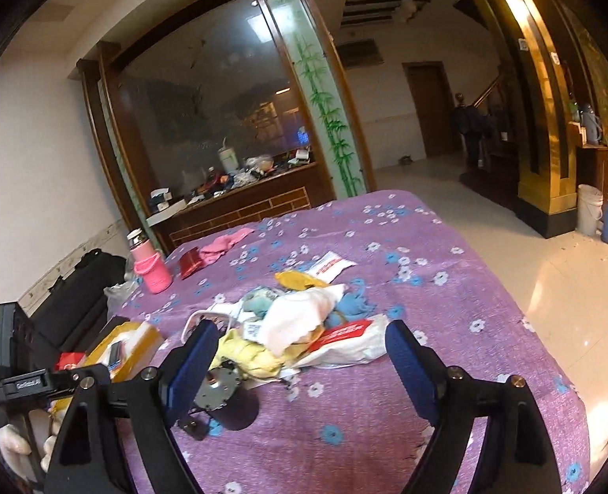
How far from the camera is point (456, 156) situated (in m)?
3.742

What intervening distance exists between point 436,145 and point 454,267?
4.788 m

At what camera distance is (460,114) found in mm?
2145

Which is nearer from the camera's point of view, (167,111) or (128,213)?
(167,111)

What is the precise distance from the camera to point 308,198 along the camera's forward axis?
135.0cm

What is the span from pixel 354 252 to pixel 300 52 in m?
1.317

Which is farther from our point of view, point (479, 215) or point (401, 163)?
point (401, 163)

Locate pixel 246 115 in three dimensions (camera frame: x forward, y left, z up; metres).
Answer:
(1.300, 0.349, 0.813)

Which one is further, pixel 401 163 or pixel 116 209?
pixel 401 163

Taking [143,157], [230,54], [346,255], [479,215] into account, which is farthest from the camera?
[479,215]

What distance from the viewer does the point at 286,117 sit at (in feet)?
4.253

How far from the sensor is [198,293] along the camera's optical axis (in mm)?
517

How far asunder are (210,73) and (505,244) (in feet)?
7.903

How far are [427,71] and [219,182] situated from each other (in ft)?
15.068

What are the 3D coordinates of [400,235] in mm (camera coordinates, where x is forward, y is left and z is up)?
(471, -199, 24)

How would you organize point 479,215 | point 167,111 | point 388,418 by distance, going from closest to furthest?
point 388,418, point 167,111, point 479,215

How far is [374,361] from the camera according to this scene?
244mm

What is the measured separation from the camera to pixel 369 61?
11.160 ft

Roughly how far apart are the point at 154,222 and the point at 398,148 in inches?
166.35

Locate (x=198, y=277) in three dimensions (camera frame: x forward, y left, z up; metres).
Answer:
(0.601, 0.283, -0.081)

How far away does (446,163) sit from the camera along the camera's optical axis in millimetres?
3543

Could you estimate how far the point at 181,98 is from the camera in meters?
1.235

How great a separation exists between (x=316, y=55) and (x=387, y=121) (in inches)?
133.02
